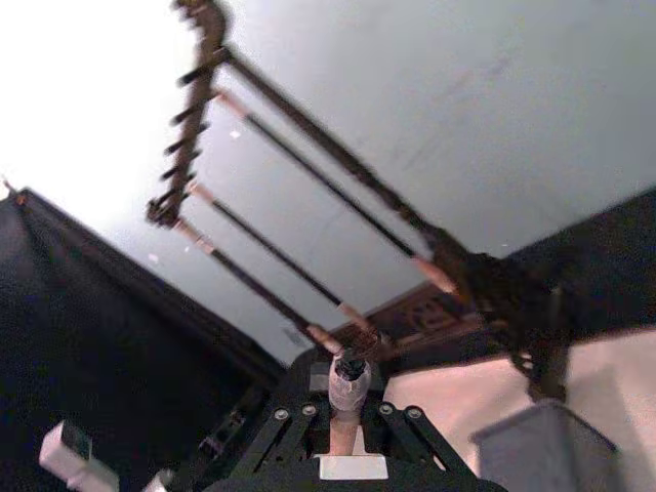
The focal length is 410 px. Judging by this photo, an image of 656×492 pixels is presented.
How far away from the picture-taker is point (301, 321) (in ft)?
1.524

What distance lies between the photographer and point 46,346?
0.964m

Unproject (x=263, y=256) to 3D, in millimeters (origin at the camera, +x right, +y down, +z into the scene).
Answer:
(-119, 20, 780)

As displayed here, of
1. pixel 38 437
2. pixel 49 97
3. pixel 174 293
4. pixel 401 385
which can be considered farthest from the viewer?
pixel 174 293

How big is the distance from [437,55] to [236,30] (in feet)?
0.736

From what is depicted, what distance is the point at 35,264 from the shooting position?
1.041 meters

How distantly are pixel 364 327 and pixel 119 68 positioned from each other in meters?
0.527

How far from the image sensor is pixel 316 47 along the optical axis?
0.411 metres

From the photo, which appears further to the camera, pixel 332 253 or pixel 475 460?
pixel 332 253

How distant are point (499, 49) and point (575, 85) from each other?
0.067 m

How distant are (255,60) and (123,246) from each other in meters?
0.847

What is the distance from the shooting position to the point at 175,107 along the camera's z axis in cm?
59.4

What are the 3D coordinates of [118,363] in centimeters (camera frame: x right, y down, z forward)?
(-52.5, 29.7, 101.5)

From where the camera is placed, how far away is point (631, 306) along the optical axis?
0.282 m

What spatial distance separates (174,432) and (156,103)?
2.602 feet

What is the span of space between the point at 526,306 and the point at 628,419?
0.297ft

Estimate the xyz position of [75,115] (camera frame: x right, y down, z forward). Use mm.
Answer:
(-465, -244, 743)

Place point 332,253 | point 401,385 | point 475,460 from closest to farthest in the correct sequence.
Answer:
1. point 475,460
2. point 401,385
3. point 332,253

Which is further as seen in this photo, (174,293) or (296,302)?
(174,293)

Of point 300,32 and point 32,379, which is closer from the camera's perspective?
point 300,32

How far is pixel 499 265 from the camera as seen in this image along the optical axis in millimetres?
305

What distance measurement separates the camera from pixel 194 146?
14.12 inches

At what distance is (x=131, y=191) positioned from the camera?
0.854 meters
